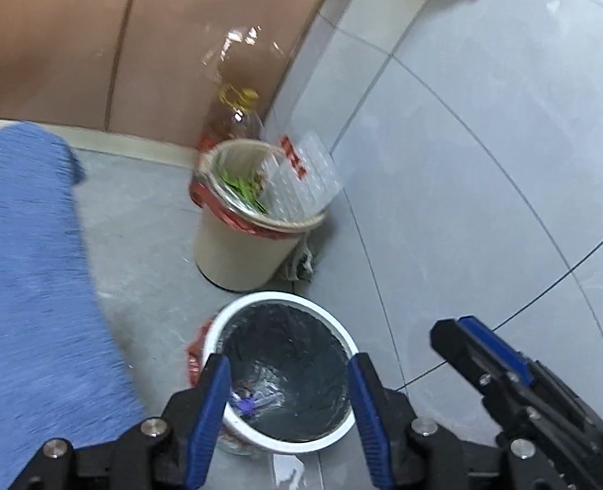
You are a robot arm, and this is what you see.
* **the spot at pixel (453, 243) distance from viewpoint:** 453 mm.
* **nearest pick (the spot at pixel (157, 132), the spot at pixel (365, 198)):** The spot at pixel (365, 198).
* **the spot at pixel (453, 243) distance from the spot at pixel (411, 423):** 425 mm.
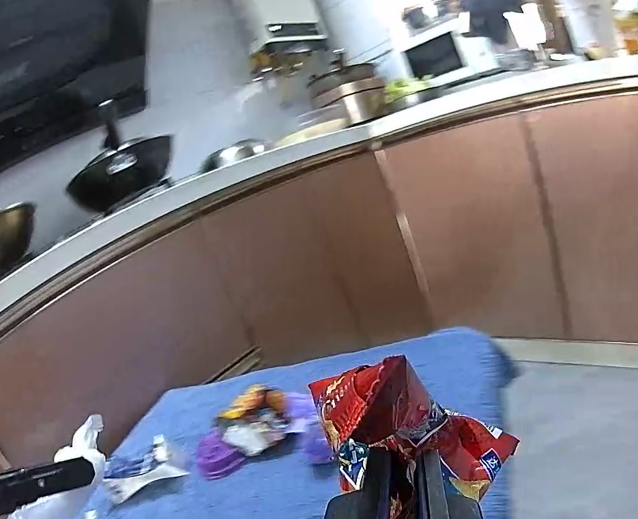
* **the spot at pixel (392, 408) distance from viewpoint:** 117 mm.
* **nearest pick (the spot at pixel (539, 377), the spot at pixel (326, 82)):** The spot at pixel (539, 377).
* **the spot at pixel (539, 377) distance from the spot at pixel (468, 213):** 508 mm.
